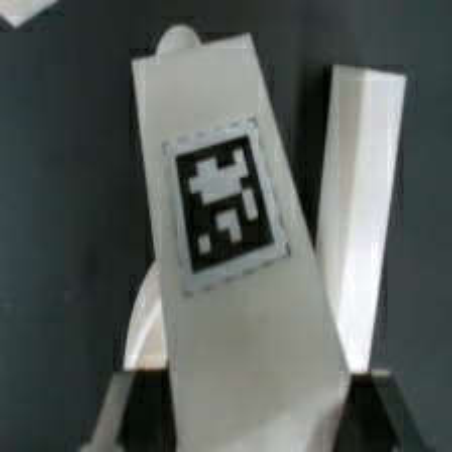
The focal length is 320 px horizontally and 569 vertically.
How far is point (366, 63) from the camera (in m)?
0.172
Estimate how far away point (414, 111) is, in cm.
18.2
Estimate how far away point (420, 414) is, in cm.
22.3
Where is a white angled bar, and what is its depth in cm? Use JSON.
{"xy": [366, 105], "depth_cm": 14.5}
